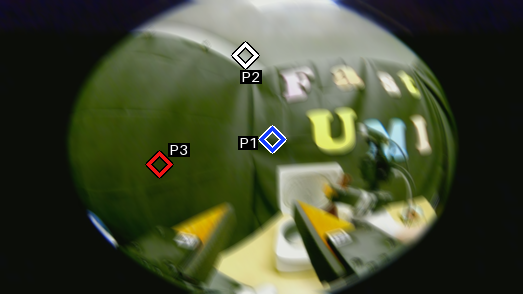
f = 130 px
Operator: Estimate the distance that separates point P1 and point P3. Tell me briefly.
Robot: Best guess: 857 mm.
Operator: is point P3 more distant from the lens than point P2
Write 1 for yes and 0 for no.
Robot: 0
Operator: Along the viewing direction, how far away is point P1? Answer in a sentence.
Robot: The camera is 1078 mm from point P1.
